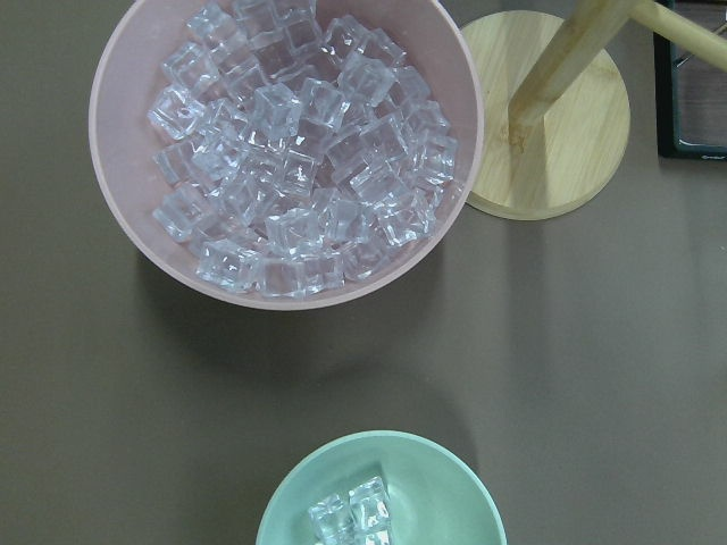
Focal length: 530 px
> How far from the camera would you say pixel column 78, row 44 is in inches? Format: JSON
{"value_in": 14.6}
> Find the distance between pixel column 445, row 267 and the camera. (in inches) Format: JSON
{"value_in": 14.2}
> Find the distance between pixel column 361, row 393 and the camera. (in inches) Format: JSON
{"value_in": 13.8}
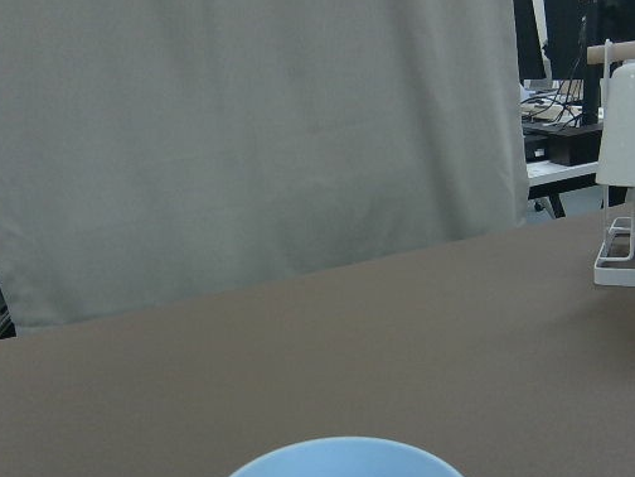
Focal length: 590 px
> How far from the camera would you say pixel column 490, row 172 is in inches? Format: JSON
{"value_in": 46.4}
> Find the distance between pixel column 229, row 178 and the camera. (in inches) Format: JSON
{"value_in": 44.5}
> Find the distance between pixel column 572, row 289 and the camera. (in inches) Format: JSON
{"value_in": 17.8}
